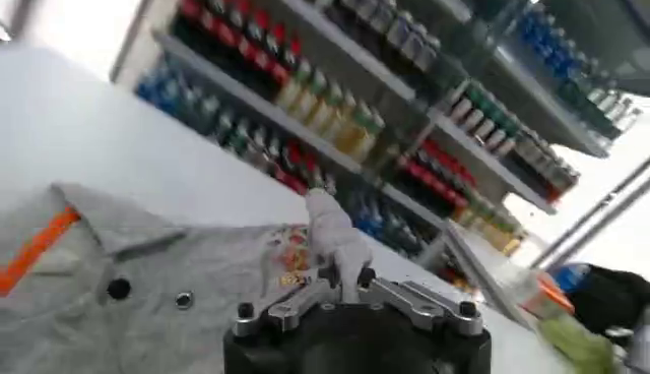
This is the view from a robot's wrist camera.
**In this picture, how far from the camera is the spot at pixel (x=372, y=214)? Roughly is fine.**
154cm

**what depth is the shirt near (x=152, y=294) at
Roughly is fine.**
26cm

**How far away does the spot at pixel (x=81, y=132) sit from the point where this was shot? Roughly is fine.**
36cm

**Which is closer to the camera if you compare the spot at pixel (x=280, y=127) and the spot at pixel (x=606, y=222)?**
the spot at pixel (x=280, y=127)

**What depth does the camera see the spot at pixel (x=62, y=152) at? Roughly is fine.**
32cm

